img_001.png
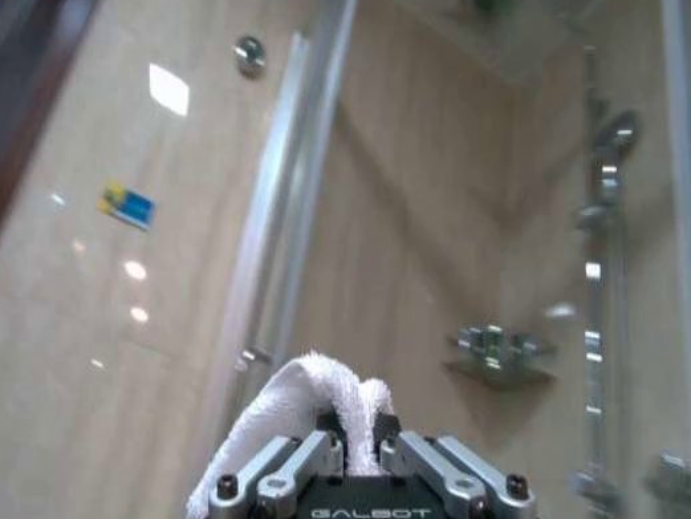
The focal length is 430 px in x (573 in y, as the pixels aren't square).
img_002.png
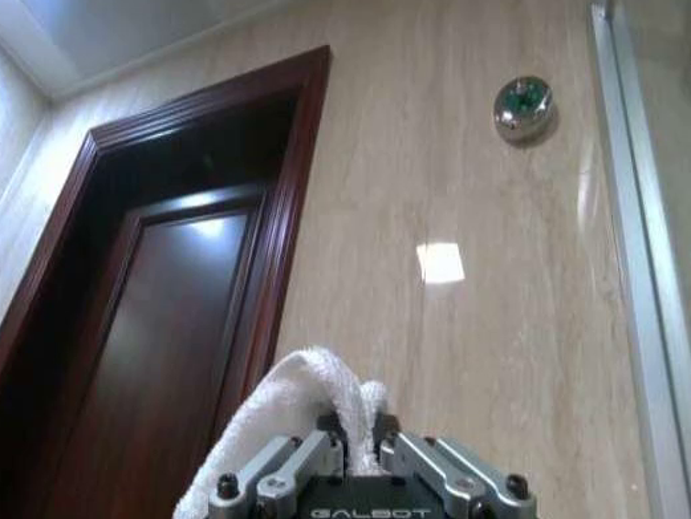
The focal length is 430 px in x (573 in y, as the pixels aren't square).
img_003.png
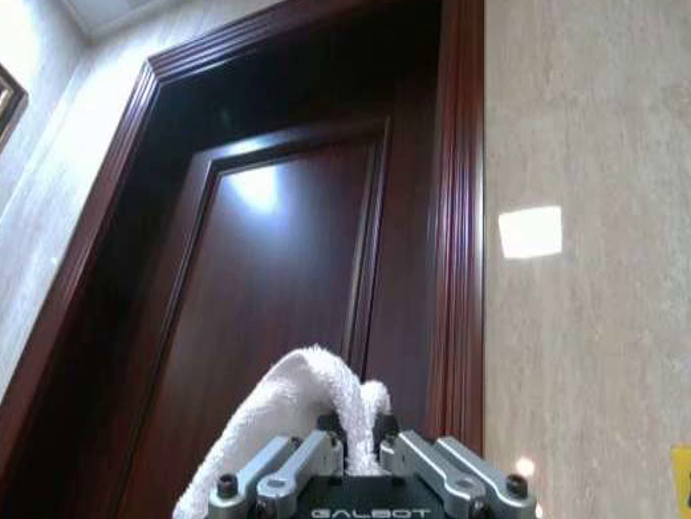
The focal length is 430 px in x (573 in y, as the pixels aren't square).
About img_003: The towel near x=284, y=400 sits 0.7 feet from the camera.
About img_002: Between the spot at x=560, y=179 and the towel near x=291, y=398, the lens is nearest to the towel near x=291, y=398.
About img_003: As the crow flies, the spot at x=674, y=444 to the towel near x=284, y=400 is 1.2 feet.
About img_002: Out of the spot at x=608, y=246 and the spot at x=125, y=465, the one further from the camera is the spot at x=125, y=465.
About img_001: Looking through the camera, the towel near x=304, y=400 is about 0.7 feet away.
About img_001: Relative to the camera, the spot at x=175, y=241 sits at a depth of 3.5 feet.
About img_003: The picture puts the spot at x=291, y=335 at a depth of 2.3 feet.
